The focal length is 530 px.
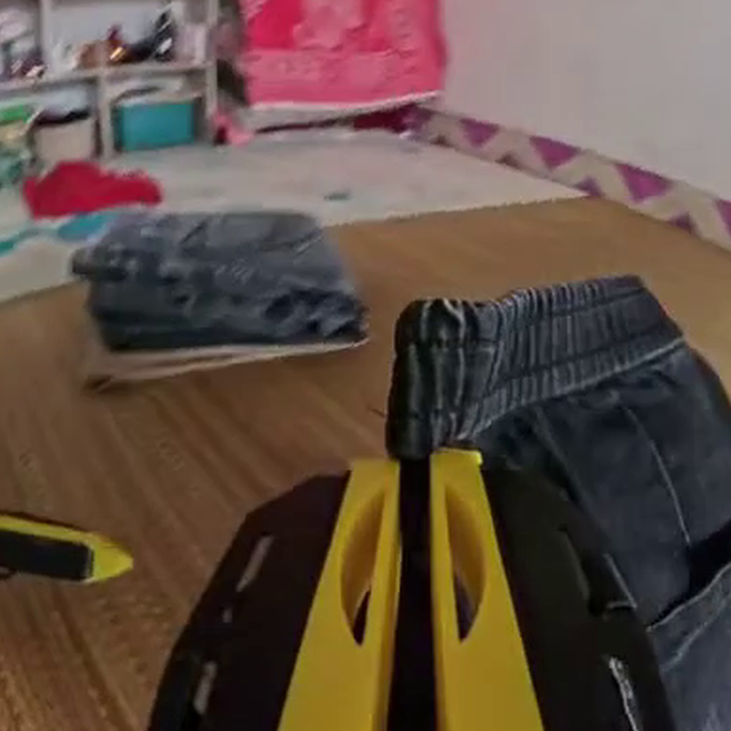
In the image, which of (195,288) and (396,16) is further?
(396,16)

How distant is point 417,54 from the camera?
2580 mm

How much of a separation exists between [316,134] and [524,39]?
1080mm

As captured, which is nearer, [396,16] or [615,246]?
[615,246]

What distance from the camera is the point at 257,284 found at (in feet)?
2.472

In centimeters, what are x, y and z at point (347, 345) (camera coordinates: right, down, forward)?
(-2.8, -3.2, 83.3)

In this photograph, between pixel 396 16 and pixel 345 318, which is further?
pixel 396 16

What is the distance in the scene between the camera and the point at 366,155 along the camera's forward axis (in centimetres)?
234.3

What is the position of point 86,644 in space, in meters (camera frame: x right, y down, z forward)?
(-0.248, 0.228, 0.392)

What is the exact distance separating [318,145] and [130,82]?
101.2cm

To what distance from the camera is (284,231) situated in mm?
878

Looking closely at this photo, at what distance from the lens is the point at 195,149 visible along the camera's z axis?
2416 mm

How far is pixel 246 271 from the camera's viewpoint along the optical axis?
751 mm

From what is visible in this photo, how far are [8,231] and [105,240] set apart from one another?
0.939 m

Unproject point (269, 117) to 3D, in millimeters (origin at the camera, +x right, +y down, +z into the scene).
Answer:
(-462, -1170, 2426)

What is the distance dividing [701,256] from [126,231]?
1695 millimetres

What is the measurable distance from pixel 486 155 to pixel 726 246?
1.272 m

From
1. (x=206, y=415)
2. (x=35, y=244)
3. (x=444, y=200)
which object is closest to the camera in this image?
(x=206, y=415)

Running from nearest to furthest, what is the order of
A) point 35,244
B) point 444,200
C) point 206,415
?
point 206,415 → point 35,244 → point 444,200

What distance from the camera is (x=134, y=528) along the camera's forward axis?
0.511 m

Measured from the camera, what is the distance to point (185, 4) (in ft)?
7.653

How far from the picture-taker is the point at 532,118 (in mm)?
2317

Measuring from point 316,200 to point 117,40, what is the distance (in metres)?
1.579
